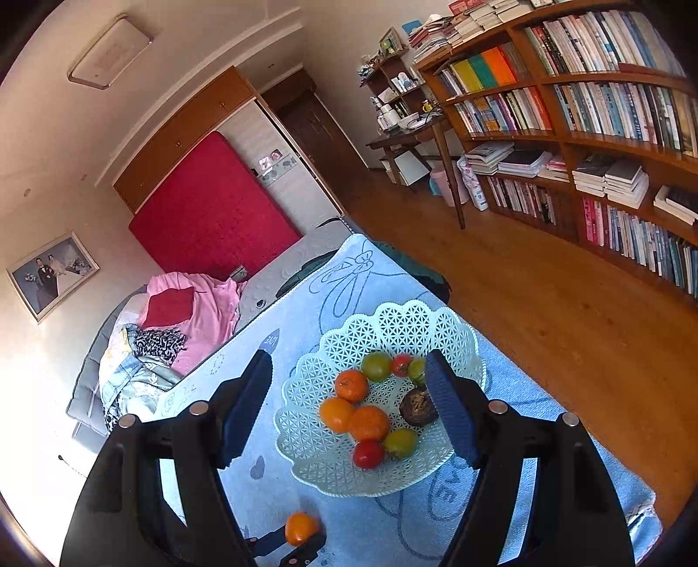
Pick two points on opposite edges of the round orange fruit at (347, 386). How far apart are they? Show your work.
Real size ≈ 3.7 cm
Edges: (334, 386), (368, 386)
Apparent size = 368 - 334 = 34 px
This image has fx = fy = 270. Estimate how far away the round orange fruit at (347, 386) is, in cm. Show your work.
Depth = focal length · real size / apparent size = 270 · 3.7 / 34 = 29.4 cm
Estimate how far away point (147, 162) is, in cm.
264.1
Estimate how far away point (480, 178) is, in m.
1.567
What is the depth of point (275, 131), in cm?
293.8
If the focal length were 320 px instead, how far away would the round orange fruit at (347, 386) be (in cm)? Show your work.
Depth = focal length · real size / apparent size = 320 · 3.7 / 34 = 34.8 cm
